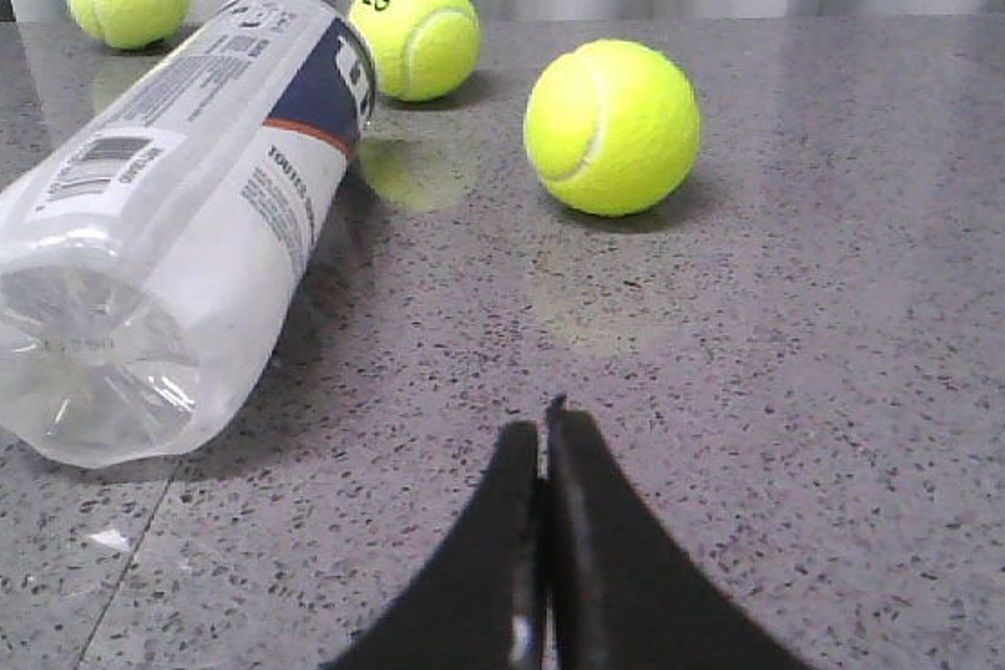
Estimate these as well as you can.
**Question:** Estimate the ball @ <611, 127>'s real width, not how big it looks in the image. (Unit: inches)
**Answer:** 2.6 inches

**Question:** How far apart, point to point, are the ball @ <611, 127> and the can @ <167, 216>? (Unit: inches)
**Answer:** 5.9 inches

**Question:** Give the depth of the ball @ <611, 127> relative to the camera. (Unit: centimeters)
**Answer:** 30.4 centimeters

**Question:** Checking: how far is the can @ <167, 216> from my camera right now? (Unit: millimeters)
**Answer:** 209 millimeters

